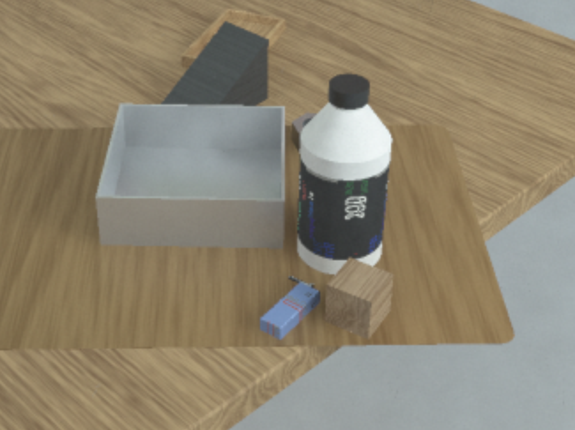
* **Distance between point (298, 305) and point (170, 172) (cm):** 21.4cm
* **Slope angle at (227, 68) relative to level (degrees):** 31 deg
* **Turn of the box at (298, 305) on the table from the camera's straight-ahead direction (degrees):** 35 deg
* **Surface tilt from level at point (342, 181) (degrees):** 90 deg
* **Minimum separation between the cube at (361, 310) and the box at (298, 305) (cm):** 1.3cm
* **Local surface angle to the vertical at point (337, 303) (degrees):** 0 deg
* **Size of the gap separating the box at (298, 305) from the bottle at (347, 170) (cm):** 3.1cm
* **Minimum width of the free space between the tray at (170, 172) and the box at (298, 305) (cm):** 5.6cm
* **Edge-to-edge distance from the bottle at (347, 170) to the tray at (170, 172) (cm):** 1.1cm
